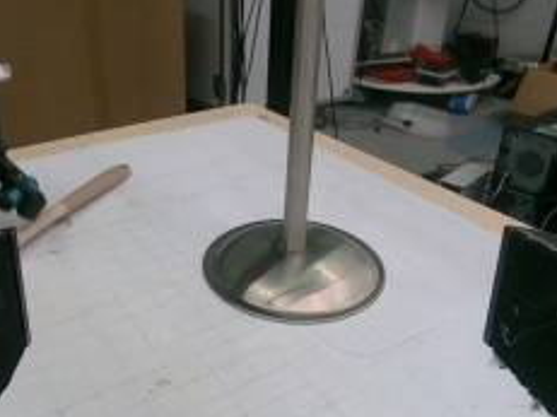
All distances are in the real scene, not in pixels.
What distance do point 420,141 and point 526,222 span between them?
115.6 centimetres

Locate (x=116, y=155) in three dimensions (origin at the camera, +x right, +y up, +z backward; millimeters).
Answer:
(-205, 68, -647)

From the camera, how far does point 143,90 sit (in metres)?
2.065

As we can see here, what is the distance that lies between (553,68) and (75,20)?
254.3 centimetres

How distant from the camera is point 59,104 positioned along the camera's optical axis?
1947mm

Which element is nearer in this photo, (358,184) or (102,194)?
(102,194)

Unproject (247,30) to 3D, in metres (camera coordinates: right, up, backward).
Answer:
(-0.114, 0.616, -1.842)

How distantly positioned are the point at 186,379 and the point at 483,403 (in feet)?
0.579

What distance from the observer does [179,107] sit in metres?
2.166

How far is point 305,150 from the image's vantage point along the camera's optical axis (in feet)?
1.279

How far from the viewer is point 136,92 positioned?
205.5 centimetres

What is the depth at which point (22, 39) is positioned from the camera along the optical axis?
1.801 metres

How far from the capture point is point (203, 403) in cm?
30.4

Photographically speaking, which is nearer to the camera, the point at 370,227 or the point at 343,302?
the point at 343,302

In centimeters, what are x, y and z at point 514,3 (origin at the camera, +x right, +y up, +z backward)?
(147.0, 129.3, -362.1)

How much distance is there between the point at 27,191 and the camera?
0.420 m

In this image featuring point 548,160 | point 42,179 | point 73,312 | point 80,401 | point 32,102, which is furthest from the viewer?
point 32,102

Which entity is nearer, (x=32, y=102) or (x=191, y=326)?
(x=191, y=326)

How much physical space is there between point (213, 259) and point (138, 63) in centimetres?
176.1

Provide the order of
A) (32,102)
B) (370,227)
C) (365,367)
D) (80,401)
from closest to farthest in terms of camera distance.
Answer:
(80,401) → (365,367) → (370,227) → (32,102)

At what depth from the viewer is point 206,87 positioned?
9.100ft

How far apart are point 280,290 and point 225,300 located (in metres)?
0.043

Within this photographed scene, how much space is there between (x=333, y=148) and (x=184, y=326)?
40.0 cm
